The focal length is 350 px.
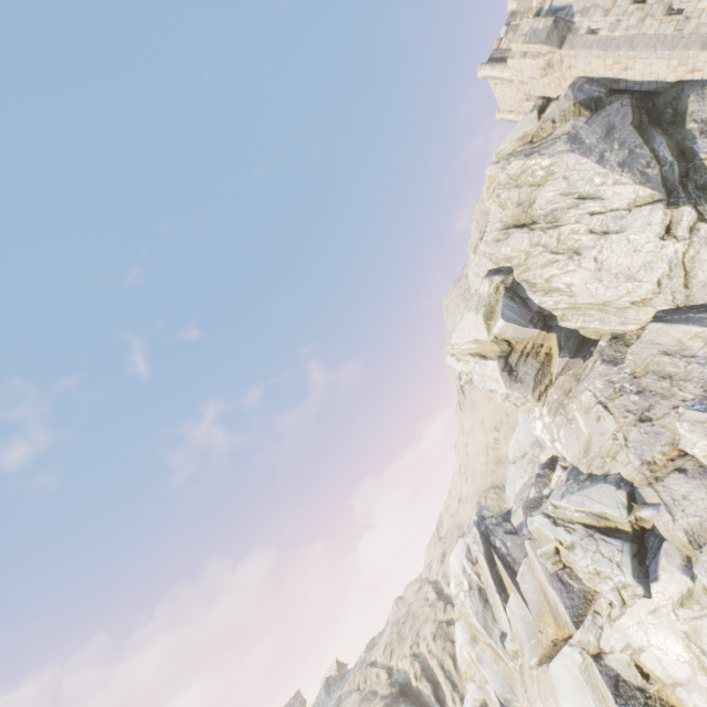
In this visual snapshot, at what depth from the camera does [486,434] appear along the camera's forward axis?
55000 millimetres

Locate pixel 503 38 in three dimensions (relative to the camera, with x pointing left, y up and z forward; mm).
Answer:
(-11645, 24535, 27500)

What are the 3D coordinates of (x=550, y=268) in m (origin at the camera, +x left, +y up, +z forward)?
(-11.91, 5.11, 21.36)

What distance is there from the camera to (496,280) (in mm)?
24625

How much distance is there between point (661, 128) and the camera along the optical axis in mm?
18922

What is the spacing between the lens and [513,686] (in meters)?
18.5

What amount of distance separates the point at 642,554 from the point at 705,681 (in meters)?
3.96

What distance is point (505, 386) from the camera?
2481 cm

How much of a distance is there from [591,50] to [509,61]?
4.54m

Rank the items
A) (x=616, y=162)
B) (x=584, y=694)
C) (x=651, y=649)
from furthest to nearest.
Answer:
(x=616, y=162), (x=584, y=694), (x=651, y=649)

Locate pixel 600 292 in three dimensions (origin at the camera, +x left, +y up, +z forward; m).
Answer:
(-13.48, 3.35, 19.30)

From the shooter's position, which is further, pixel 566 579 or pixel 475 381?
pixel 475 381

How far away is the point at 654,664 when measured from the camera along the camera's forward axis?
510 inches

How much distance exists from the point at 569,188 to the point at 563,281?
514cm

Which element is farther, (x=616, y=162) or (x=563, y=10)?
(x=563, y=10)

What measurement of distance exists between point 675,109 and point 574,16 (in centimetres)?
775

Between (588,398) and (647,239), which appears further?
(588,398)

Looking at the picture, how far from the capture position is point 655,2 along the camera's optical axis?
1786 centimetres

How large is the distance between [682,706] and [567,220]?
837 inches

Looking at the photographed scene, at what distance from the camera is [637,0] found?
1862 centimetres

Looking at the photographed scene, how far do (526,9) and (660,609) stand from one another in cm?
3781

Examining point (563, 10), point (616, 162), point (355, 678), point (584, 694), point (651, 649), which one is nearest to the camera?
point (651, 649)

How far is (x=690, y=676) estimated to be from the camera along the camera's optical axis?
1202 cm
